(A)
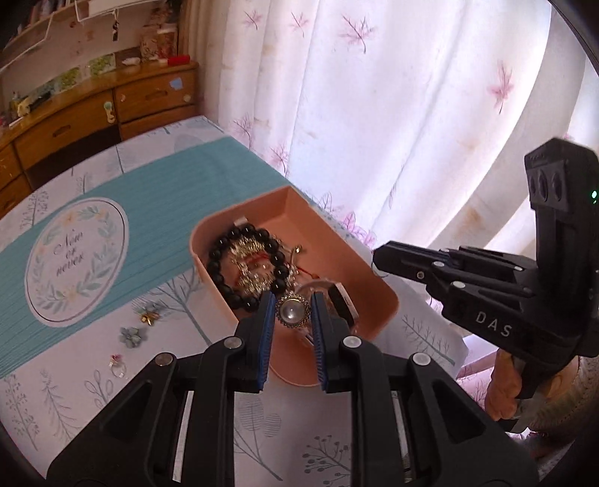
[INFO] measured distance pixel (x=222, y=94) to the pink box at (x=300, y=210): 56.1 cm.
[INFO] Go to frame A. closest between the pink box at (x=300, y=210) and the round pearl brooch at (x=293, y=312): The round pearl brooch.
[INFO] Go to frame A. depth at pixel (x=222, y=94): 58.3 cm.
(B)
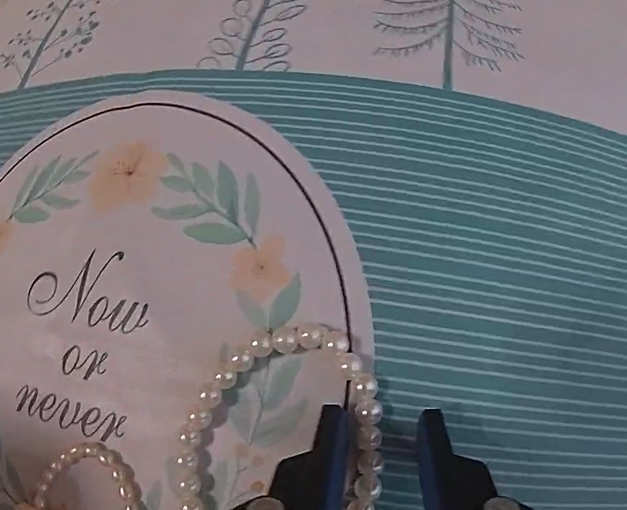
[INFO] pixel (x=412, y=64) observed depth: 14.3 cm.
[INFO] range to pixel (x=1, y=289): 13.5 cm.
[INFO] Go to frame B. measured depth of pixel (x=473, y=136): 13.1 cm.
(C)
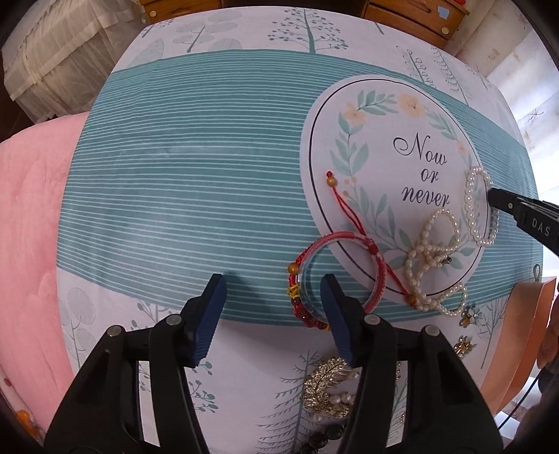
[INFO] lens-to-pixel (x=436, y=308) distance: 12.0 cm.
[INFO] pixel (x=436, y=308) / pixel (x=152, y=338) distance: 18.2 cm.
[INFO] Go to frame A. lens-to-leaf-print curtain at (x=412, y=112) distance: 28.2 cm.
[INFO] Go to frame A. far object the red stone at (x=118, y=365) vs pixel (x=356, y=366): The red stone at (x=118, y=365).
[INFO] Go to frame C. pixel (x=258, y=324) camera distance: 12.2 cm.
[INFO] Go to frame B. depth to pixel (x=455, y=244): 12.1 cm.
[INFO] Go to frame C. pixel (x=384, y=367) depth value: 4.9 cm.
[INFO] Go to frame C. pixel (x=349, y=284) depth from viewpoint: 12.6 cm.
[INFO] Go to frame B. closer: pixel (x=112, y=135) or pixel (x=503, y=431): Pixel (x=503, y=431).
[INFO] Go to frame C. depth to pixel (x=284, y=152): 14.0 cm.
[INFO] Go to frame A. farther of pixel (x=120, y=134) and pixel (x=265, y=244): Pixel (x=120, y=134).
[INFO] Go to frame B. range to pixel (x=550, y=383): 10.5 cm.
